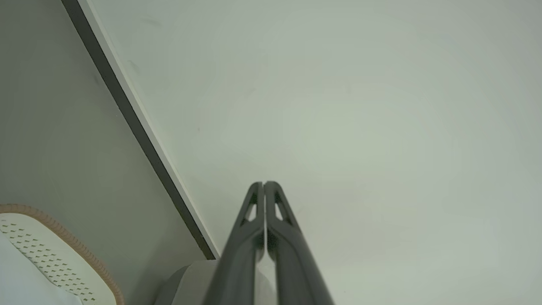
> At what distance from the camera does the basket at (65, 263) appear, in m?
0.345 m
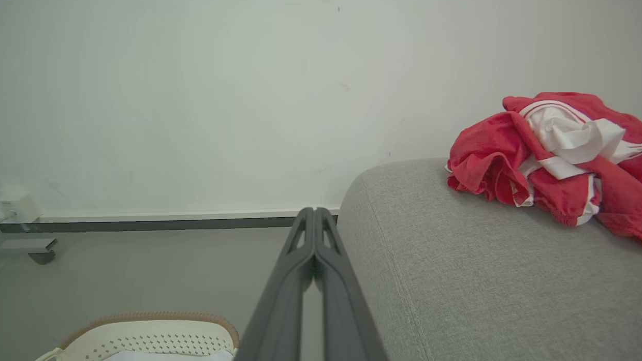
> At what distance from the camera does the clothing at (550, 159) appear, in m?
0.270 m
